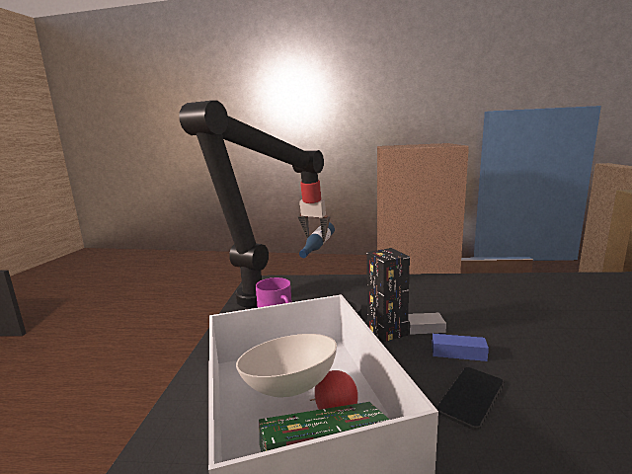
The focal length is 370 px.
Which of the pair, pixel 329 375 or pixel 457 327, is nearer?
pixel 329 375

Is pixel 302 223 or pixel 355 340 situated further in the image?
pixel 302 223

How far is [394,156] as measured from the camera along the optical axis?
6.792 ft

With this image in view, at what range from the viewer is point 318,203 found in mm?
1353

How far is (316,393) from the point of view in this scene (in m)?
0.644

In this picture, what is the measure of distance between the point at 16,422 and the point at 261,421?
184.9 cm

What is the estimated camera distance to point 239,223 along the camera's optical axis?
1022 millimetres

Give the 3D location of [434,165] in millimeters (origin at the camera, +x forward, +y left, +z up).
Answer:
(2065, -658, 396)

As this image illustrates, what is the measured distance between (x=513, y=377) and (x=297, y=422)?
0.462m

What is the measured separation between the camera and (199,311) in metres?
2.754

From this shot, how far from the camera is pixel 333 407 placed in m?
0.606

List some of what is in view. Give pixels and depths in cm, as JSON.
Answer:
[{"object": "bowl", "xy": [287, 361], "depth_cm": 72.2}, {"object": "block", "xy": [426, 323], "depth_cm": 91.3}, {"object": "box", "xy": [388, 293], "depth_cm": 86.3}, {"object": "bottle", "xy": [316, 240], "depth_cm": 140.8}]

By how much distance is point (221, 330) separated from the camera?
81.3 cm

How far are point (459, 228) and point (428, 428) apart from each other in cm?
180.3

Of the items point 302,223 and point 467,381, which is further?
point 302,223

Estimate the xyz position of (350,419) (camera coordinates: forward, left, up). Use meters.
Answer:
(0.559, -0.051, -0.272)

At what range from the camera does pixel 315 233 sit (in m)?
1.437

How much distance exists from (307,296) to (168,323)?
180.4 cm
